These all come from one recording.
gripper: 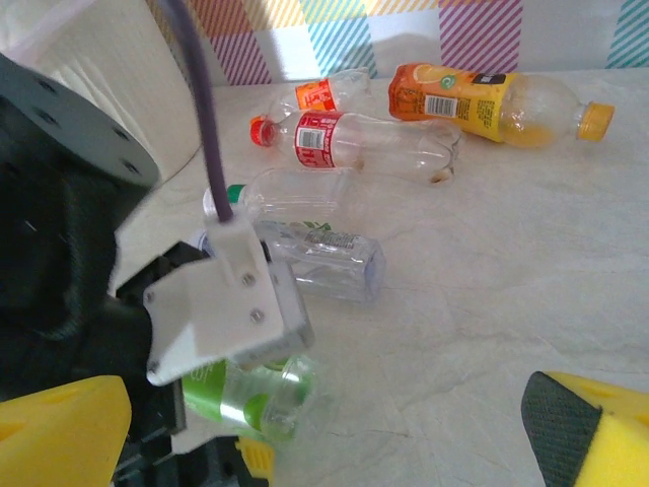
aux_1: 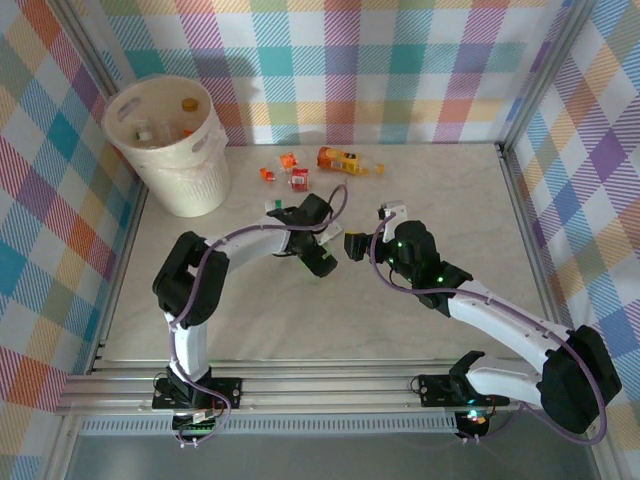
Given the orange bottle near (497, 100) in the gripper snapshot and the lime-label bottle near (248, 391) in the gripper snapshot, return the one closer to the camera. lime-label bottle
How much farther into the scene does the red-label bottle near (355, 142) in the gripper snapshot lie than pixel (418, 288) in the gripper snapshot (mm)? 67
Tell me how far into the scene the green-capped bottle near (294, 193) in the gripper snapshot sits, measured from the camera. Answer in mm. 355
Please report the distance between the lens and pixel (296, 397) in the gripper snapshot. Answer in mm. 252
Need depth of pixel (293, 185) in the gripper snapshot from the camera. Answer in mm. 358
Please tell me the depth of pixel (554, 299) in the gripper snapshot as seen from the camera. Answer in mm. 286
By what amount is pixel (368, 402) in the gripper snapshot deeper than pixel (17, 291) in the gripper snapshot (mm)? 154
